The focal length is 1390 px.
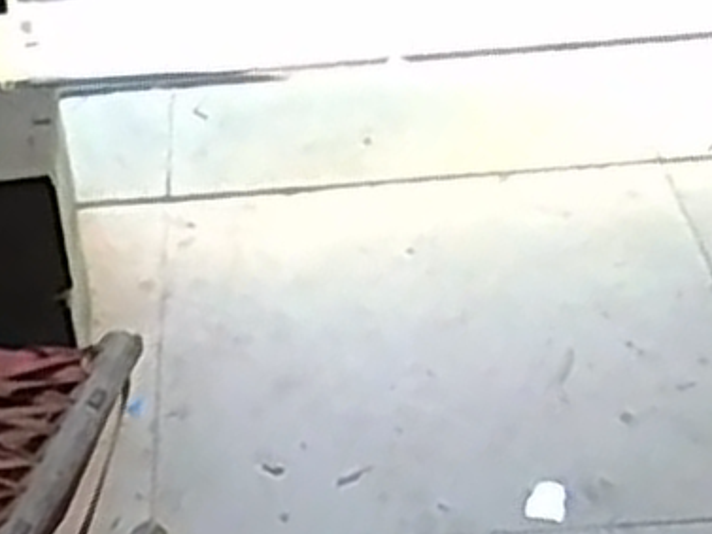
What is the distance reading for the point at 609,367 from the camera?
1.372 m

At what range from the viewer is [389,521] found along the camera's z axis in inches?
48.02

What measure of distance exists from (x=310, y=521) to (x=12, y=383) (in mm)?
319

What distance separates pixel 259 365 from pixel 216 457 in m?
0.134

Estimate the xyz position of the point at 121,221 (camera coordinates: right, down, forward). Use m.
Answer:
(-0.269, -0.052, 1.582)

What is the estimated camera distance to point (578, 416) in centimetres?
132.1

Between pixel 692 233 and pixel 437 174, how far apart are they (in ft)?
1.070

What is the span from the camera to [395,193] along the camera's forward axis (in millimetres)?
1608

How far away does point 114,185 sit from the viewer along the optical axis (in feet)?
5.435

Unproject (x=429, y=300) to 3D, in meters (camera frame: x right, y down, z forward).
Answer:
(0.076, 0.036, 1.457)

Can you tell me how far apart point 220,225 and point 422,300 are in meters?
0.269

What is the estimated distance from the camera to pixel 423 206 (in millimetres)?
1577

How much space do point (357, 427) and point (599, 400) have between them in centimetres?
23.0

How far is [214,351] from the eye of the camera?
140.4 centimetres

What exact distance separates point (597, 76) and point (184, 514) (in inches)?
30.93

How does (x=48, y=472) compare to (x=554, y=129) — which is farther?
(x=554, y=129)

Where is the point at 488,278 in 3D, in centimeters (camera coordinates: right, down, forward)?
(13.8, 1.2, 147.5)

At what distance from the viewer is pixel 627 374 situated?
4.463 ft

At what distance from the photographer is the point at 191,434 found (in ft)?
4.313
